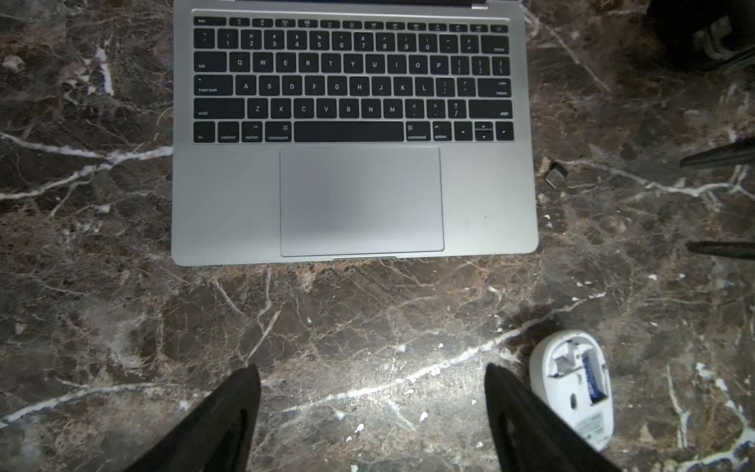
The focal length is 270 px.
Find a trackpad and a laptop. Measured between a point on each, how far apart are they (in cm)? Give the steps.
Trackpad: at (360, 197), depth: about 22.4 cm
Laptop: at (352, 141), depth: about 22.5 cm
Difference in the image plane: about 4.5 cm
Depth difference = 22.5 - 22.4 = 0.1 cm
Distance = sqrt(difference in the image plane^2 + depth difference^2) = sqrt(4.5^2 + 0.1^2) = 4.5 cm
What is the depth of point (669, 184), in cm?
25.2
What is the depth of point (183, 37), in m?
0.220
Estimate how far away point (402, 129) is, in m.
0.228
